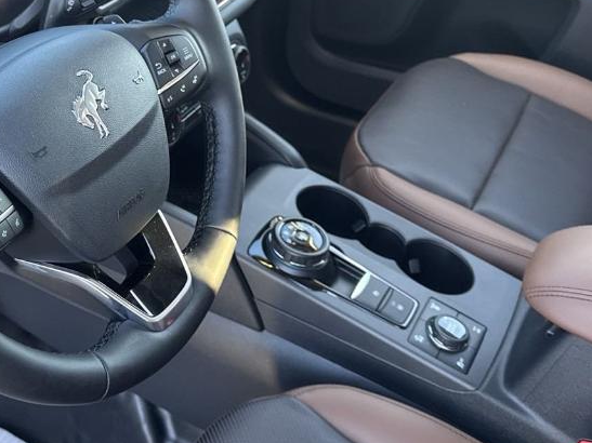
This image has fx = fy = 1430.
What's the as-the-crow-flies distance from the rotary gear shift dial @ x=299, y=250 to the cup holder @ x=385, y=240? A rough figure will do. Don't use digits.
Answer: Fourteen centimetres
At what distance from the camera does the steering wheel appear? A rough figure will do. Don't use digits.
Answer: Ninety-four centimetres
If I'm looking through this camera, how far away is the spot at pixel x=387, y=295? A rough figure will do. Don't use digits.
Answer: One hundred twenty-one centimetres
Camera distance of the spot at pixel x=574, y=176? A rough figure will do. Don't use digits.
Answer: One hundred thirty-eight centimetres
which one is more distant the spot at pixel x=402, y=203 or the spot at pixel x=521, y=379
Answer: The spot at pixel x=402, y=203
Give the 3D distance separating the spot at pixel x=387, y=295 and the steering wheel @ x=36, y=139. A rough figure will do. Don't use digits.
Answer: Forty-two centimetres
depth of the cup holder @ x=385, y=240
A rough figure will do. Don't use digits.
Answer: One hundred thirty-three centimetres
What's the distance to the rotary gear shift dial from the camera position? A rough figure will do. Don't use digits.
Answer: One hundred twenty-two centimetres
